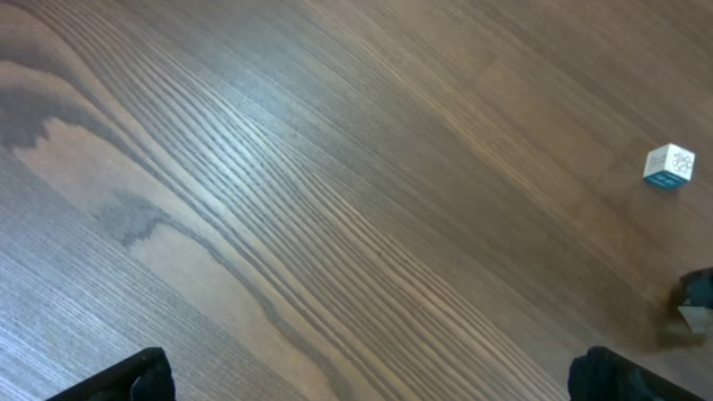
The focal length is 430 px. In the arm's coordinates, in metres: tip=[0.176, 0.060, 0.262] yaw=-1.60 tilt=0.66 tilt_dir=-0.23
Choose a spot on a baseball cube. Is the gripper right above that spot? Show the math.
Baseball cube: pixel (670, 161)
Going straight down, the gripper lands at: (327, 317)
Error right in the image: about 0.330 m
Error up in the image: about 0.152 m
Image right, in the arm's axes = (cos(yaw), sin(yaw)) = (cos(-1.60), sin(-1.60)) = (-0.029, -1.000)
Image up, in the arm's axes = (-sin(yaw), cos(yaw)) = (1.000, -0.029)
Move = error right * image right + error up * image up = 0.330 * (-0.029, -1.000) + 0.152 * (1.000, -0.029) = (0.142, -0.334) m
New position = tip + move = (0.176, 0.060) + (0.142, -0.334) = (0.318, -0.274) m
Length of the move = sqrt(0.142^2 + (-0.334)^2) = 0.363 m
Lined up (within 0.02 m)? 0.363 >= 0.02, so no
